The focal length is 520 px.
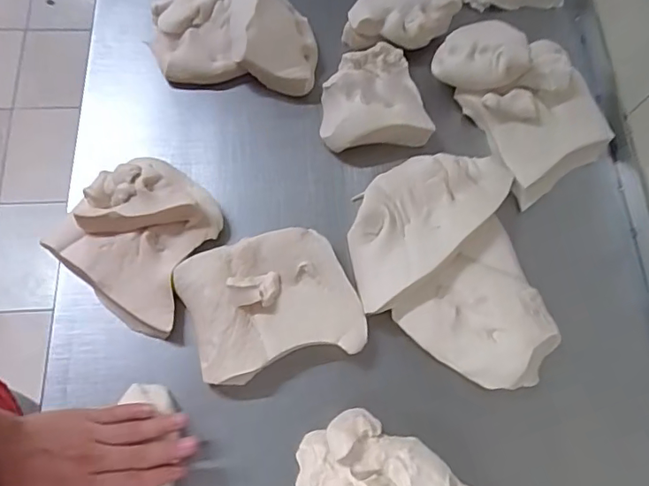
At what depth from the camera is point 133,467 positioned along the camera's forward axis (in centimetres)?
43.5

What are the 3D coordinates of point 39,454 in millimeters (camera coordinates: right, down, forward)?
(-237, 176, 436)

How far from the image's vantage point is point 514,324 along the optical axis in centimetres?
50.1

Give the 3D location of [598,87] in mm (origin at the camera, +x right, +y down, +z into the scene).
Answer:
(332, -188, 636)

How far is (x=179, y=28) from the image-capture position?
59.7cm

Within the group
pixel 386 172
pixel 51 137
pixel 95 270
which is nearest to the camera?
pixel 95 270

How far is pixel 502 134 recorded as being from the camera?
1.941ft

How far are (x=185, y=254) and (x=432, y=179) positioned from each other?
0.869ft

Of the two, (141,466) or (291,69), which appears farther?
(291,69)

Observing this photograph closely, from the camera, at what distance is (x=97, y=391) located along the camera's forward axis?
0.493 metres

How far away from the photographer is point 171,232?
1.739 ft

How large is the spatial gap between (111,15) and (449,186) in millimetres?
449

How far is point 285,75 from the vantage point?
0.581 metres

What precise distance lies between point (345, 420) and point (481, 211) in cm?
24.3

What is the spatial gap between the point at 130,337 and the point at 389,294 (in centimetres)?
25.6

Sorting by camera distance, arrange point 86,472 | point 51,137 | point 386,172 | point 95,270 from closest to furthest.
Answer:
point 86,472 → point 95,270 → point 386,172 → point 51,137

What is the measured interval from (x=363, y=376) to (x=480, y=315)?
0.416 ft

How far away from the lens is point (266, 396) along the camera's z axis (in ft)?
1.639

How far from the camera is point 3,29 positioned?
167.1 centimetres

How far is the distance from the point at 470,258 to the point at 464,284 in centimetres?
3.0

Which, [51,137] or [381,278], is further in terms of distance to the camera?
[51,137]

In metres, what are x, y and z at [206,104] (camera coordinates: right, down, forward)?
(-0.137, -0.161, 0.609)

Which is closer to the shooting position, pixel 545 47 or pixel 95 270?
pixel 95 270
